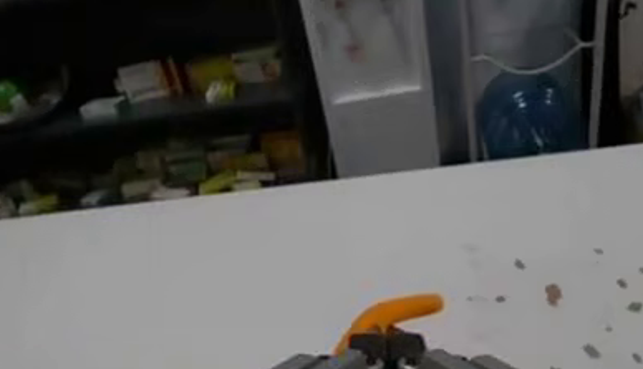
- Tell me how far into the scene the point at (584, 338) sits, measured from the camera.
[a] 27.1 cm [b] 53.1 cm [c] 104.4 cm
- a
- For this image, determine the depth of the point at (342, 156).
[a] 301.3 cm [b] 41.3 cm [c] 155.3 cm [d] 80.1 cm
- c
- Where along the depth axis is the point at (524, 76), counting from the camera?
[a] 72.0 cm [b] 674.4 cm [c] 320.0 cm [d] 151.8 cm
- d
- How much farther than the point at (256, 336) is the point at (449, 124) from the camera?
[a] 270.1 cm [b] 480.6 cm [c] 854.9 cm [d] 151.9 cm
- d
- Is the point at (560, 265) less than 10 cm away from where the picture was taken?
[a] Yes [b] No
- b
